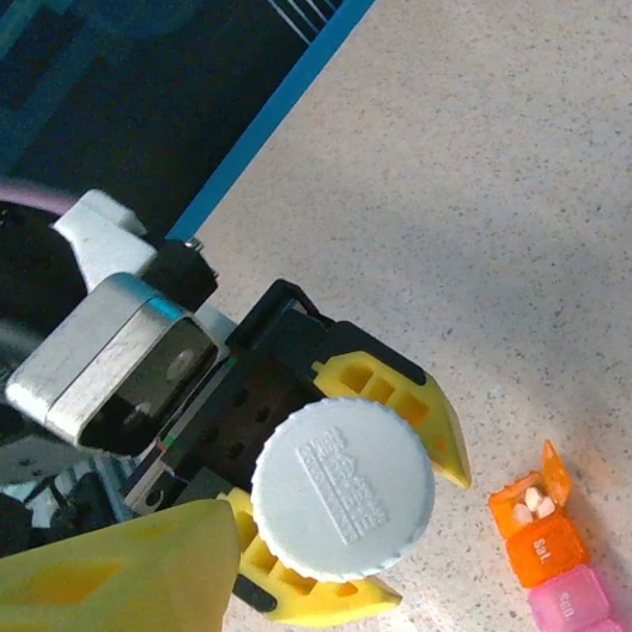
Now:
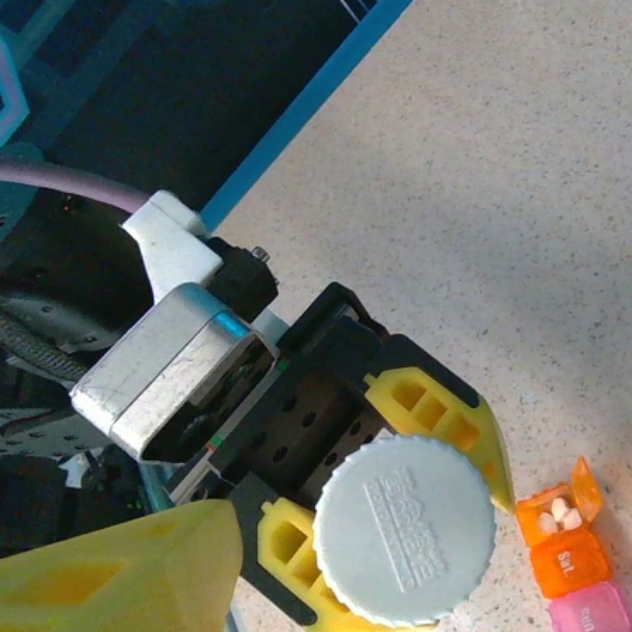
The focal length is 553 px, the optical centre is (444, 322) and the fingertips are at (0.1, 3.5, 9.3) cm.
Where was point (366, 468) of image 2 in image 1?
[297, 434]
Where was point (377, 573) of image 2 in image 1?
[319, 530]
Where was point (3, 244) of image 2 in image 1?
out of view
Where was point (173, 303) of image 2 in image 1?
[105, 291]
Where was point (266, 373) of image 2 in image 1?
[215, 370]
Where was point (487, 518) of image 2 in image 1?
[422, 467]
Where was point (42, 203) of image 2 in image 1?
out of view
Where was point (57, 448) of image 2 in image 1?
[12, 474]
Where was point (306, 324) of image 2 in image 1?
[253, 321]
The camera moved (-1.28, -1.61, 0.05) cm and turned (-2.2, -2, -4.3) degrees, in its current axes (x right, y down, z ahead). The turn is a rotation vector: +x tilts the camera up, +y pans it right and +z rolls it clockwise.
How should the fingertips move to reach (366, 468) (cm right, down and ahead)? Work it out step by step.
Same point in image 1: (297, 434)
Lens distortion: small
With the camera's turn undone = (297, 434) rotated by (2.2, 2, 4.3) degrees = (311, 401)
Parallax in y = 401 − 468 = -67 px
Pixels from centre = 401 − 322 = 79 px
Depth = (focal length × move down − pixels from centre × move ahead) ÷ parallax = (553 × (-1.61) − 79 × 0.05) ÷ (-67) = (-890.33 − 3.95) ÷ (-67) = -894.28 ÷ (-67) = 13.3 cm
Right of the camera = (x − centre x) × depth ÷ focal length = (366 − 444) × 13.3 ÷ 553 = -1.9 cm
Down from the camera = (y − centre y) × depth ÷ focal length = (468 − 322) × 13.3 ÷ 553 = 3.5 cm
Offset = (right, down, depth) − fingertips = (-1.9, 3.5, 13.3) − (0.1, 3.5, 9.3) = (-2.0, 0.0, 4.0) cm
Between the fingers? no
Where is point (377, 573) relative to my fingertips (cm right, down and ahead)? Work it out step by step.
Same point in image 1: (319, 530)
Lens distortion: small
With the camera's turn undone = (319, 530) rotated by (2.2, 2, 4.3) degrees = (327, 496)
Parallax in y = 496 − 573 = -77 px
Pixels from centre = 496 − 322 = 174 px
Depth = (focal length × move down − pixels from centre × move ahead) ÷ parallax = (553 × (-1.61) − 174 × 0.05) ÷ (-77) = (-890.33 − 8.7) ÷ (-77) = -899.03 ÷ (-77) = 11.7 cm
Right of the camera = (x − centre x) × depth ÷ focal length = (377 − 444) × 11.7 ÷ 553 = -1.4 cm
Down from the camera = (y − centre y) × depth ÷ focal length = (573 − 322) × 11.7 ÷ 553 = 5.3 cm
Offset = (right, down, depth) − fingertips = (-1.4, 5.3, 11.7) − (0.1, 3.5, 9.3) = (-1.5, 1.8, 2.4) cm
Between the fingers? no
